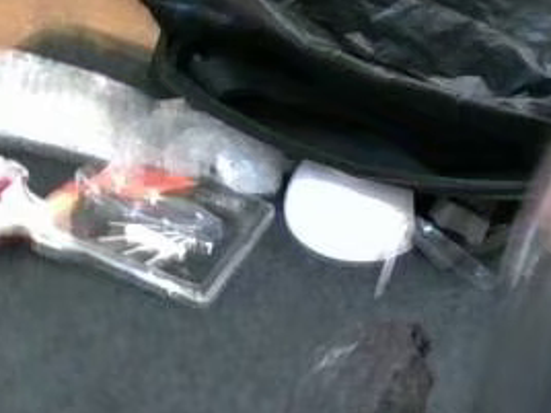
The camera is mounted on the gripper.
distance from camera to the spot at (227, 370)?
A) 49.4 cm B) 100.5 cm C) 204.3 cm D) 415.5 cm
A)
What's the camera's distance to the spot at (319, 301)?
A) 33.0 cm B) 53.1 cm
B)
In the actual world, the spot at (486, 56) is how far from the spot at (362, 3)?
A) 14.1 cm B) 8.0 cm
B)
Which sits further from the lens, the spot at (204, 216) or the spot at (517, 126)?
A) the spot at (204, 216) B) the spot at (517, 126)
A)
